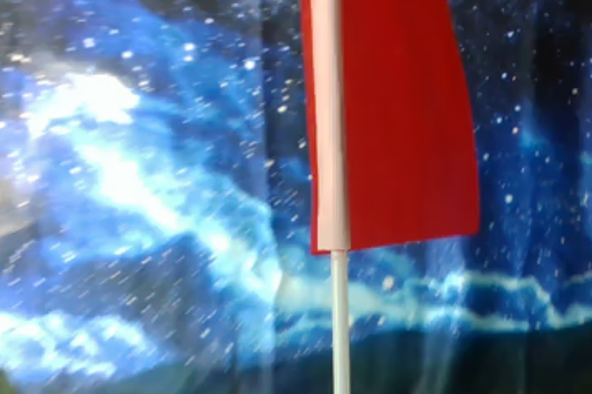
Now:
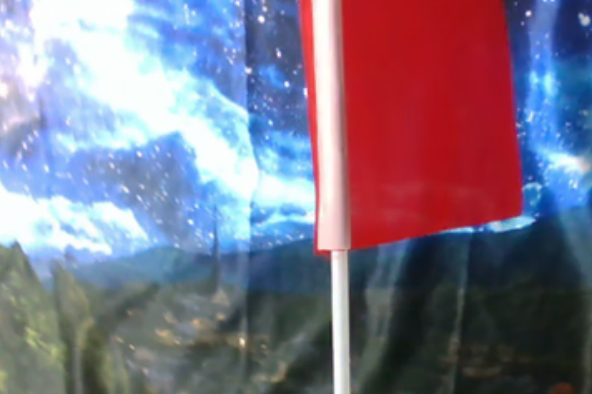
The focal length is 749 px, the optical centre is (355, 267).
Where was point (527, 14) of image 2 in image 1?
[574, 91]
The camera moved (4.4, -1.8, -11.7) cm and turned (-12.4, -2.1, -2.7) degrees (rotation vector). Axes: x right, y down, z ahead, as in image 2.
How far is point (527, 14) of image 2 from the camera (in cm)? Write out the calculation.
Same point in image 1: (574, 91)
Lens distortion: small
Corrected for the turn = (574, 91) rotated by (12.4, 2.1, 2.7) degrees = (636, -83)
Parallax in x = 636 − 527 = 109 px
Pixels from centre = 636 − 355 = 281 px
Depth = (focal length × move right − pixels from centre × move ahead) / parallax = (749 × 4.4 − 281 × (-11.7)) / 109 = (3295.6 − (-3287.7)) / 109 = 6583.3 / 109 = 60.4 cm
